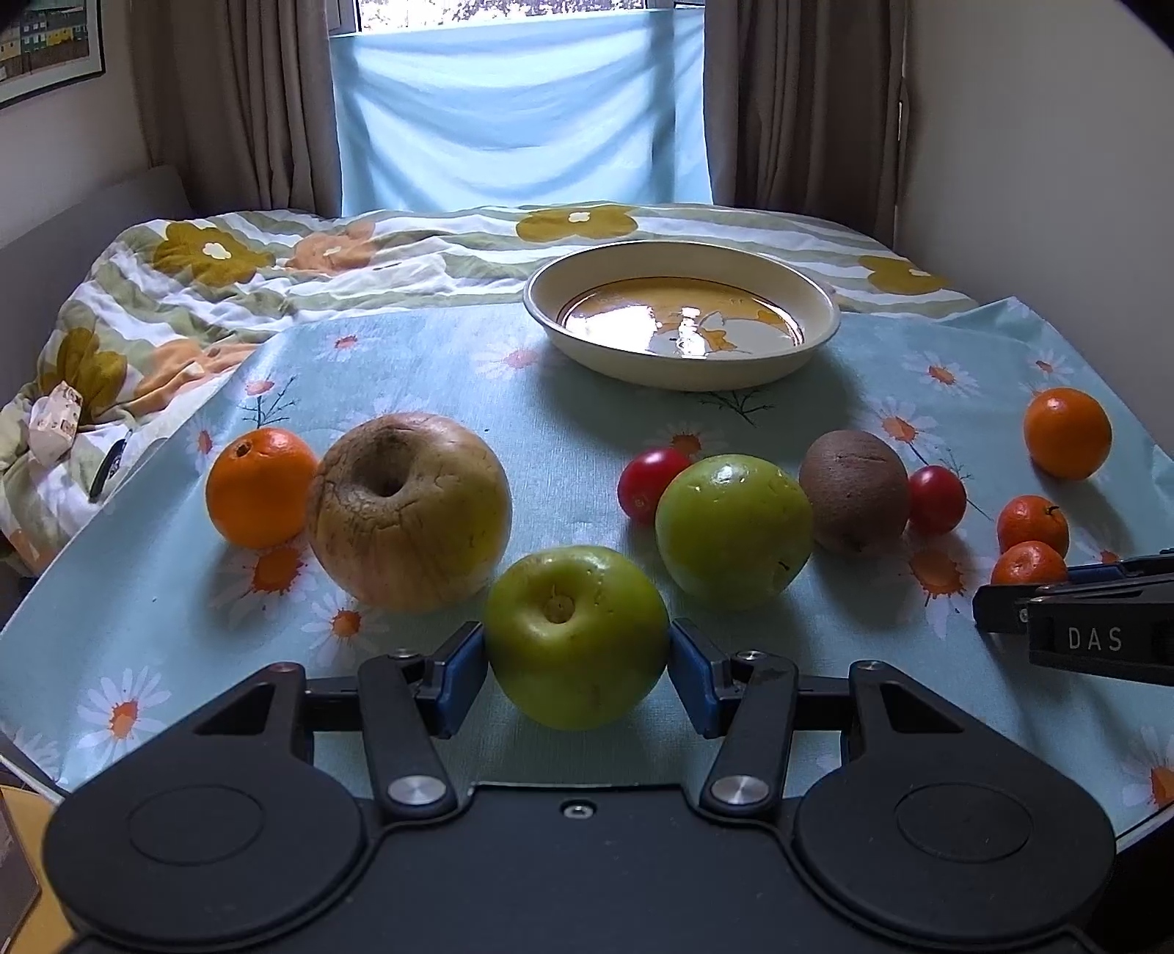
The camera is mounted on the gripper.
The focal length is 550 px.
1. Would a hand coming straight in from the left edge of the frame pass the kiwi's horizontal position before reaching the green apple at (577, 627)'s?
no
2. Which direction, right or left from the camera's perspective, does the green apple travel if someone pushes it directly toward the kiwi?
right
